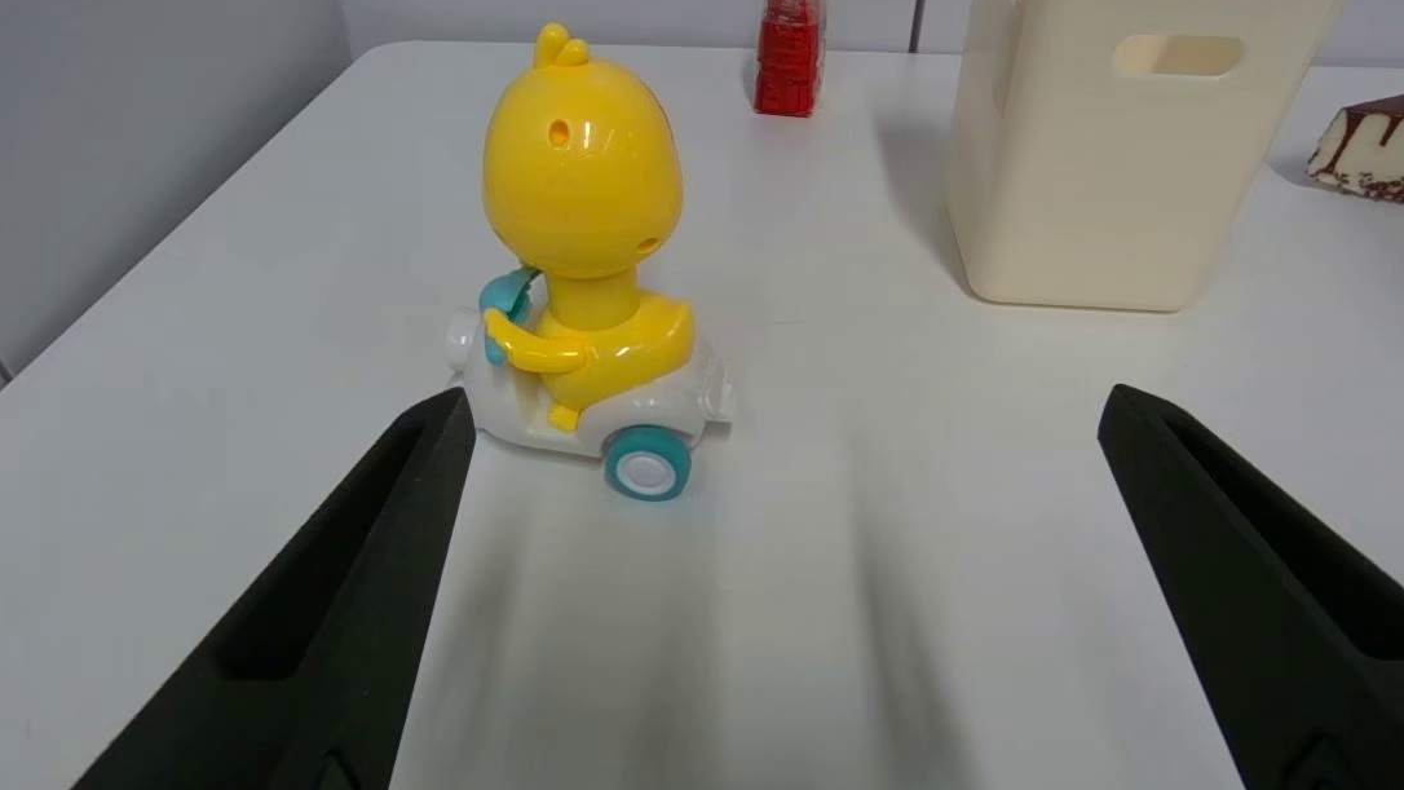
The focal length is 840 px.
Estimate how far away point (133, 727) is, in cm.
6.8
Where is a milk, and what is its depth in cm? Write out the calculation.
Pixel: (789, 45)
Edge pixels: (757, 43), (821, 47)
Size in pixels = √((821 − 757)² + (47 − 43)²) = 64 px
Real size ≈ 3.6 cm
Distance from the camera = focal length × real size / size in pixels = 840 × 3.6 / 64 = 47.2 cm
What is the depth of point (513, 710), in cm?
20.1
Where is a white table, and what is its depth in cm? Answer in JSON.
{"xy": [153, 361], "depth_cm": 29.9}
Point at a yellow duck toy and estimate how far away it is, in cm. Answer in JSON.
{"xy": [579, 260], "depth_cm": 21.5}
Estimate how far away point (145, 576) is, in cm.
22.8
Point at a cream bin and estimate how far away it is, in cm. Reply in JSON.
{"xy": [1124, 168], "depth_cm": 29.4}
